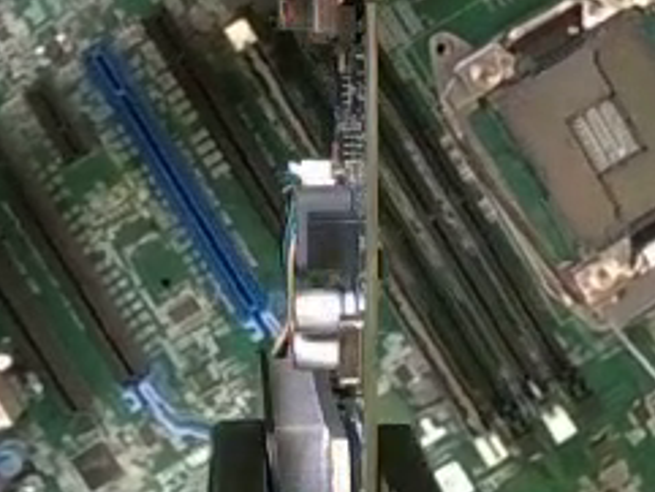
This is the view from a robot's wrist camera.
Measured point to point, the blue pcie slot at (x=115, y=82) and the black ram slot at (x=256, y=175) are 0.049 m apart.
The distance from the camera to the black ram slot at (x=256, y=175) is 0.312 m.
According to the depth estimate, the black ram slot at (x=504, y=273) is 0.314 m from the camera.
